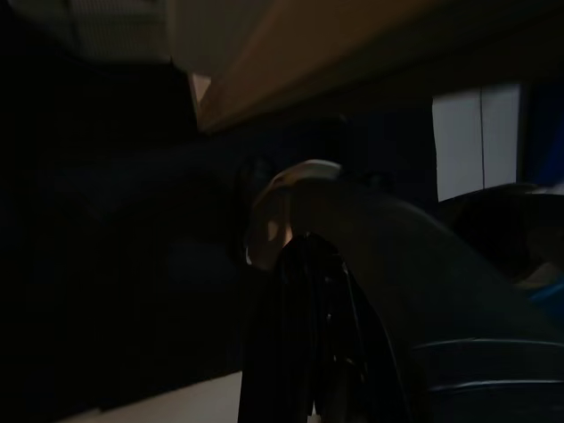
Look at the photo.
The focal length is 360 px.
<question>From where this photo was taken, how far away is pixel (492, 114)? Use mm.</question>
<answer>Around 776 millimetres.</answer>
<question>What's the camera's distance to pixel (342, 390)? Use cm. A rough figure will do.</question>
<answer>Around 7 centimetres.</answer>
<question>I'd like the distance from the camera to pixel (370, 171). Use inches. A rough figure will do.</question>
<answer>Around 28 inches.</answer>
